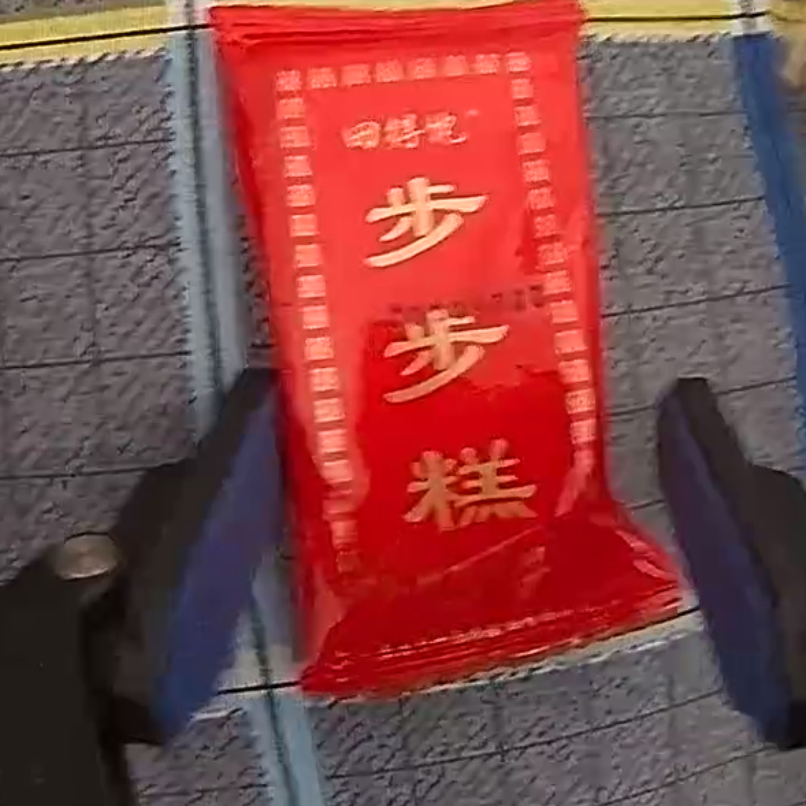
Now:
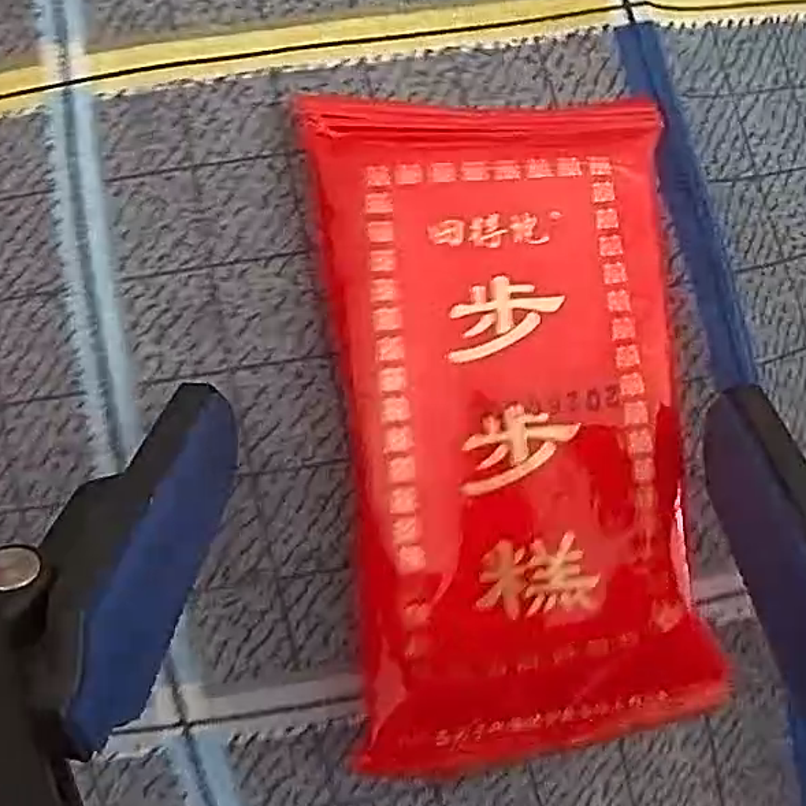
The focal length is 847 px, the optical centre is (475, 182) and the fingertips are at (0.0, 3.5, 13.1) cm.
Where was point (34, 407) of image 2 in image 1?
[134, 364]
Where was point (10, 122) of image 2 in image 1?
[126, 63]
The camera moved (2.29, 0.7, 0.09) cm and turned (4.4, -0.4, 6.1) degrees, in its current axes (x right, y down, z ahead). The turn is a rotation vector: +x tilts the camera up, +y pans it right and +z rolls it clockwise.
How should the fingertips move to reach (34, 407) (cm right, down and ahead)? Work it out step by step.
Same point in image 1: (134, 364)
Lens distortion: too large to triangulate
Depth ≈ 11.9 cm
Right of the camera ≈ -7.1 cm
Down from the camera ≈ 3.6 cm
Offset = (right, down, depth) − fingertips = (-7.1, 3.6, 11.9) − (0.0, 3.5, 13.1) = (-7.1, 0.1, -1.2) cm
Between the fingers? no
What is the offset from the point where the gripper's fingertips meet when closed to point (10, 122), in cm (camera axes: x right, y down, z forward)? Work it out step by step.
Same point in image 1: (126, 63)
Lens distortion: too large to triangulate
Depth ≈ 13.1 cm
Right of the camera ≈ -8.1 cm
Down from the camera ≈ -1.0 cm
Offset = (right, down, depth) − fingertips = (-8.1, -1.0, 13.1) − (0.0, 3.5, 13.1) = (-8.1, -4.5, 0.0) cm
Between the fingers? no
